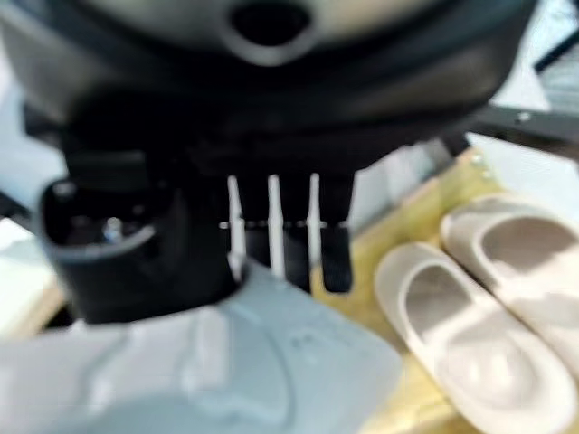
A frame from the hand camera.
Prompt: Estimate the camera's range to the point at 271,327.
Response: The point at 271,327 has a depth from the camera of 0.078 meters.

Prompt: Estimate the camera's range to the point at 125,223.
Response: The point at 125,223 has a depth from the camera of 0.064 meters.

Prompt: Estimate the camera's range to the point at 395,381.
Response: The point at 395,381 has a depth from the camera of 0.101 meters.

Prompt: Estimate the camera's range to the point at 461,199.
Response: The point at 461,199 has a depth from the camera of 0.339 meters.

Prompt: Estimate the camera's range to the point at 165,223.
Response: The point at 165,223 has a depth from the camera of 0.064 meters.

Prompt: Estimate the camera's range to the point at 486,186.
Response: The point at 486,186 has a depth from the camera of 0.334 meters.

